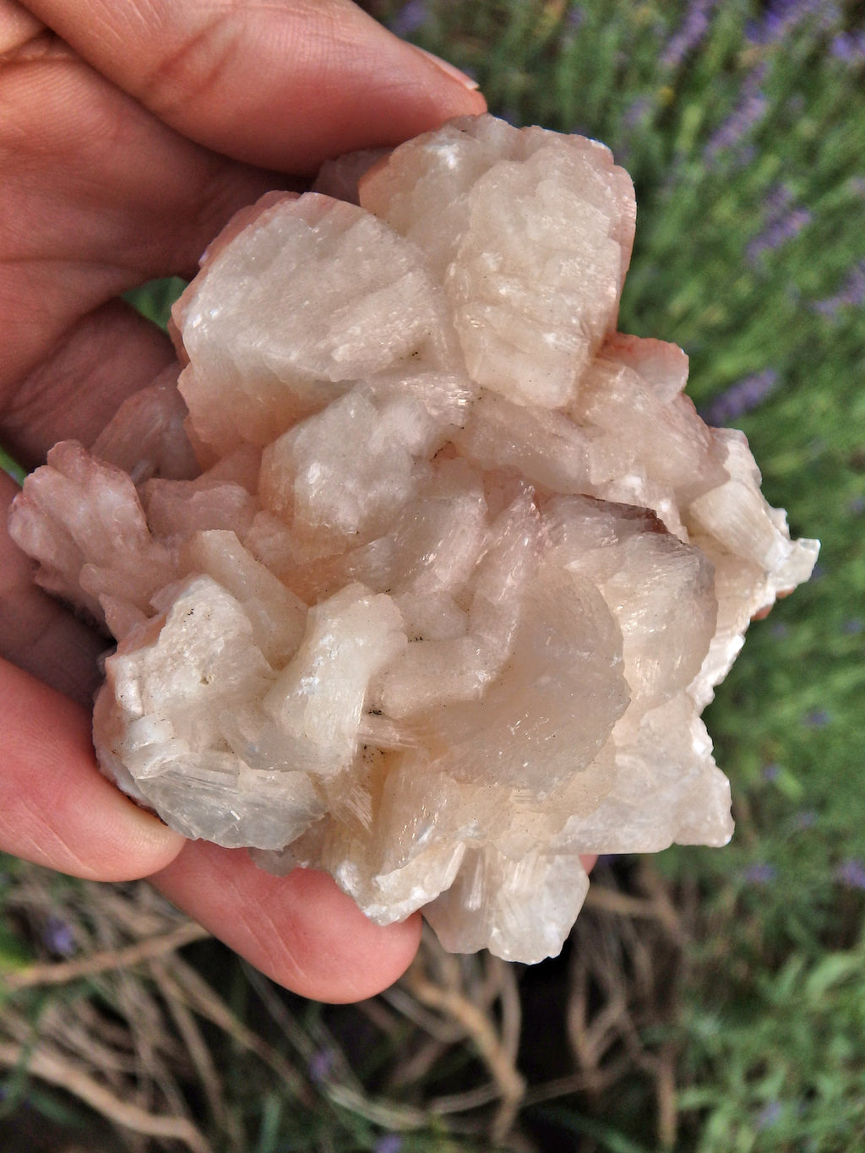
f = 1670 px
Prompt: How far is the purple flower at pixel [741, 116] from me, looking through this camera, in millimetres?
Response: 493 millimetres.

